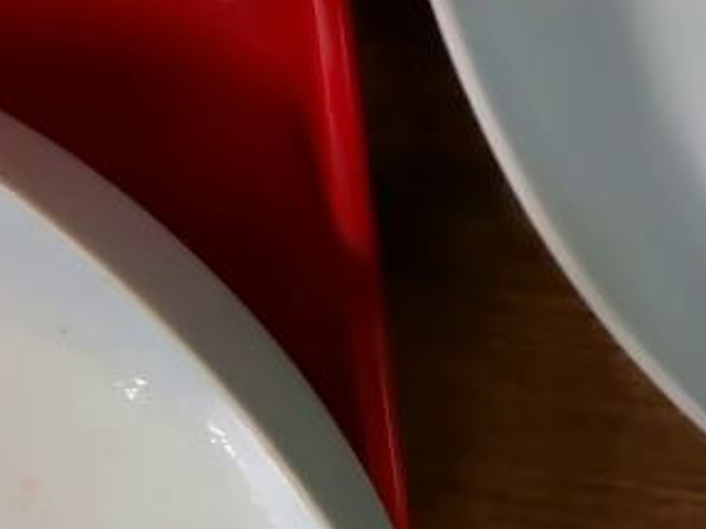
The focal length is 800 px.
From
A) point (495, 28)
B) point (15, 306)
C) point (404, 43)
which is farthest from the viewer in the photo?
point (15, 306)

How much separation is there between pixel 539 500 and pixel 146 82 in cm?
8.4

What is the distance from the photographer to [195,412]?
117mm

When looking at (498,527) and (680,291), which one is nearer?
(680,291)

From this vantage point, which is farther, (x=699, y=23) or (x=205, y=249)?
(x=205, y=249)

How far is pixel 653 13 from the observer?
3.38 inches

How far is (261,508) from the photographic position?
117 mm

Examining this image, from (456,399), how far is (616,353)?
26 millimetres

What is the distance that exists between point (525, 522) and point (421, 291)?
44 millimetres

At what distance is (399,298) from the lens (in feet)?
0.377

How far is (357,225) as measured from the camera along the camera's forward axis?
105 millimetres

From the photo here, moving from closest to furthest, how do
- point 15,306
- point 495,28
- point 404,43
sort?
point 495,28
point 404,43
point 15,306

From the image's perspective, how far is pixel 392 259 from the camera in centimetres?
11.3

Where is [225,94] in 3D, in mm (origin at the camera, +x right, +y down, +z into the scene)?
(-16, -22, 109)

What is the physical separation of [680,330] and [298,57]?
57 mm

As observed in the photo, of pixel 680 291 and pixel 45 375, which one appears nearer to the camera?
pixel 680 291

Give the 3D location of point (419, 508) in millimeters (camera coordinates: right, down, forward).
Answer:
(11, 41, 131)

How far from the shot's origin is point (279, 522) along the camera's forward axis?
11.6 cm

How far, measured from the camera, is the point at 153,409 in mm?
120

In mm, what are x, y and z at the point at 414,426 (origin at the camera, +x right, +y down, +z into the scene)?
(10, 25, 124)

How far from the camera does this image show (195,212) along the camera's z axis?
0.117 meters

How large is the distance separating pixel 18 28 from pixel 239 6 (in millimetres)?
33
